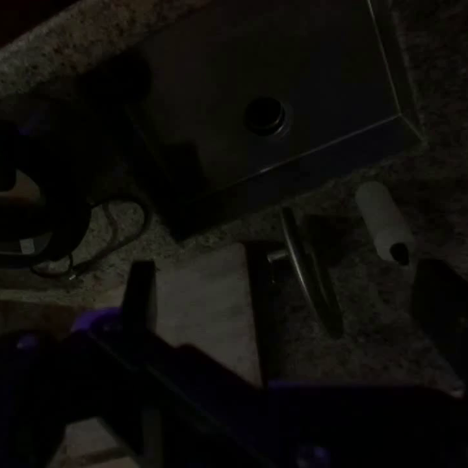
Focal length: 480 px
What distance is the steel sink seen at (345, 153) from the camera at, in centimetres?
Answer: 97.8cm.
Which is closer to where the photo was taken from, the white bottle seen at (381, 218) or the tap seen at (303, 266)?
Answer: The tap.
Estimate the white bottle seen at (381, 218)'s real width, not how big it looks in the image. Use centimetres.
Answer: 6.4cm.
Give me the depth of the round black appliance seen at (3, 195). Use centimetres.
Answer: 68.2cm.
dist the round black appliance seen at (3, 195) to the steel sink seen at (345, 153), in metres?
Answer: 0.661m.
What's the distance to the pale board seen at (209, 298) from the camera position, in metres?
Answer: 0.931m.
